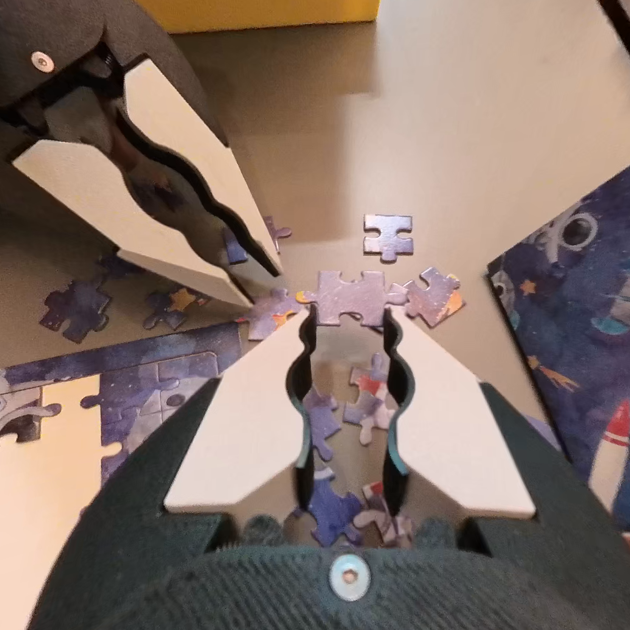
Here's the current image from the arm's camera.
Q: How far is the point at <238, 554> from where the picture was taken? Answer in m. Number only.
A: 0.051
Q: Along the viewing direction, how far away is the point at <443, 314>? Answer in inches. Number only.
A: 7.7
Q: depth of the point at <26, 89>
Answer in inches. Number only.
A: 5.4
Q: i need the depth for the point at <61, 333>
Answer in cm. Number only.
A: 21.2
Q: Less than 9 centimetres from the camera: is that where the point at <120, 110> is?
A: Nope.
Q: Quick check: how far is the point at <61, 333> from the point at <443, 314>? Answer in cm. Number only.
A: 21.9
